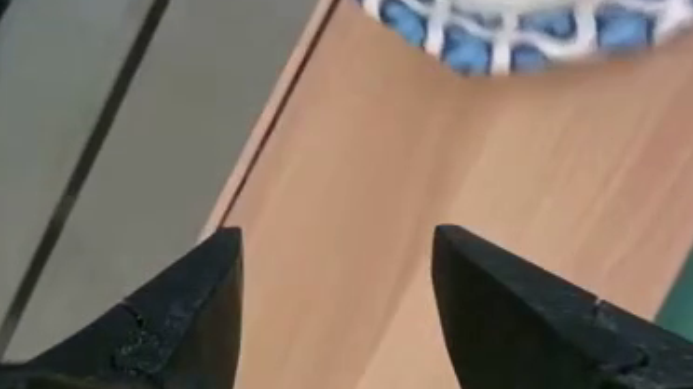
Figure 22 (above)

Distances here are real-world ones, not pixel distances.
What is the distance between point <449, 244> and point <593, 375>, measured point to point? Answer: 3.8 cm
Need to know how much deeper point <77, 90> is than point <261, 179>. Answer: 169.5 cm
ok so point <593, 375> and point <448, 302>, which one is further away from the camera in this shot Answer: point <448, 302>
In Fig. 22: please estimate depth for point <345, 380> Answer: 28.3 cm
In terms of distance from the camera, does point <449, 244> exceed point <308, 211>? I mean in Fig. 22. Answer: no
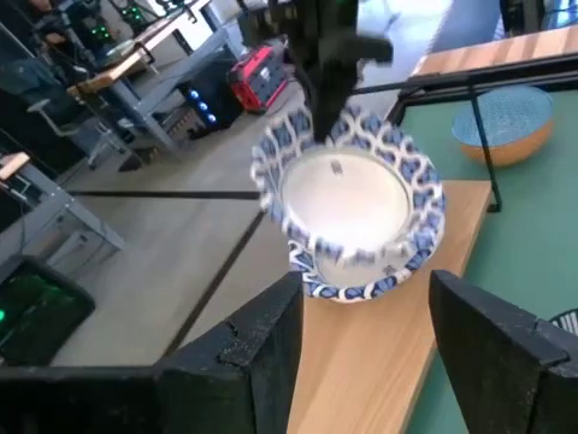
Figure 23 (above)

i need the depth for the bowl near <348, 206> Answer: 40.1 cm
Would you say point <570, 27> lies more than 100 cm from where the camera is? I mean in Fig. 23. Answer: no
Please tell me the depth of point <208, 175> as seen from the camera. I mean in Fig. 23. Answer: 320.5 cm
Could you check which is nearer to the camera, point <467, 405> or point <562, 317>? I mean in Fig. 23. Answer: point <467, 405>
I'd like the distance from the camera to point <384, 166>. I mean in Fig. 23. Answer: 41.7 cm
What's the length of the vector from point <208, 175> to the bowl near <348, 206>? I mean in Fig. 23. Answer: 290.6 cm
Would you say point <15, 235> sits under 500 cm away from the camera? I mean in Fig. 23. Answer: yes
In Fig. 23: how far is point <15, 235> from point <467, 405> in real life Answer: 325.8 cm
